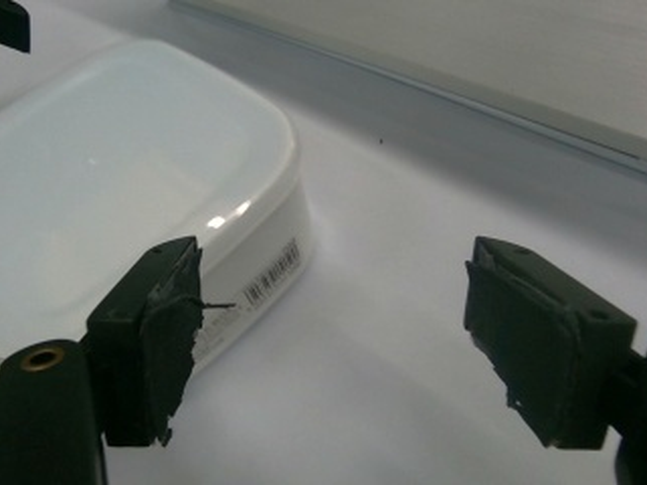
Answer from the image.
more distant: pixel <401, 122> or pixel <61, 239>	pixel <401, 122>
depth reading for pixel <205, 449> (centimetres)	15.3
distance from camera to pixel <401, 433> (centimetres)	14.7
